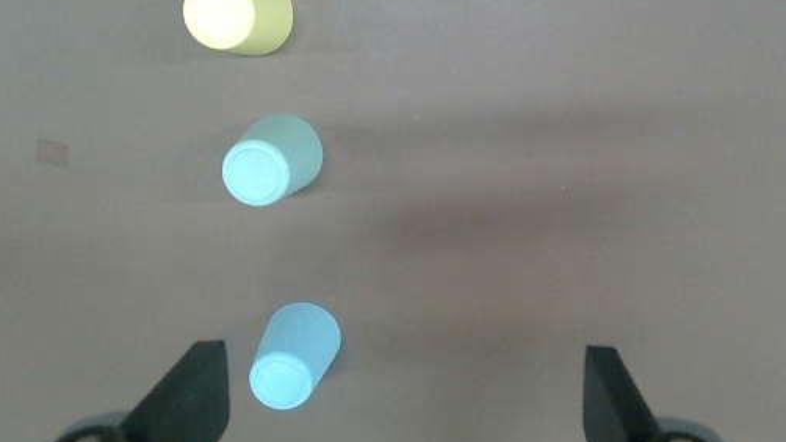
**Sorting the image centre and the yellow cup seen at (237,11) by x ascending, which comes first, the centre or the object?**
the object

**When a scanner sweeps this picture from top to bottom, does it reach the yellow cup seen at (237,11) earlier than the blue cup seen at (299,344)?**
yes

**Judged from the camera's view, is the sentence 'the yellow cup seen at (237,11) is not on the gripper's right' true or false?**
true

